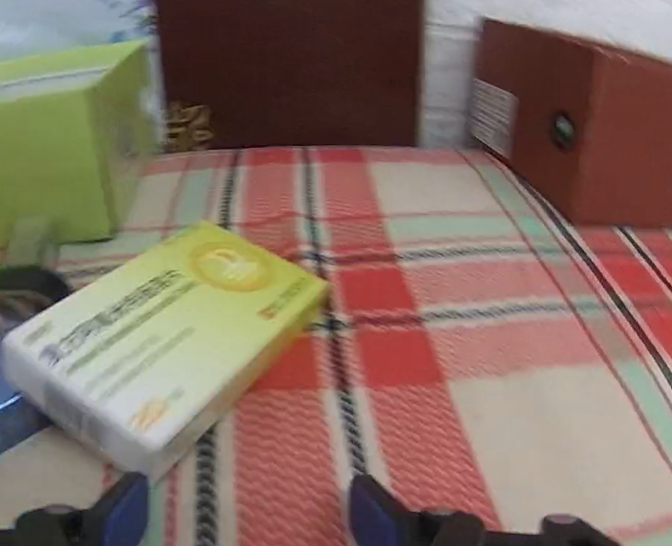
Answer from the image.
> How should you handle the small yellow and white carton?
Grip it gently by its opposite sides so the thin cardboard doesn't get crushed.
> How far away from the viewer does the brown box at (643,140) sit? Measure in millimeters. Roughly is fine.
Approx. 306 millimeters.
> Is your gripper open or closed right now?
It is open.
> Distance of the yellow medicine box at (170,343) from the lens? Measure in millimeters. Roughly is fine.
Approx. 179 millimeters.
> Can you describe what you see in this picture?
A yellow and white carton lies on a red, cream and green plaid cloth, with a lime green box on the left and dark brown and reddish-brown boxy objects towards the back and right.
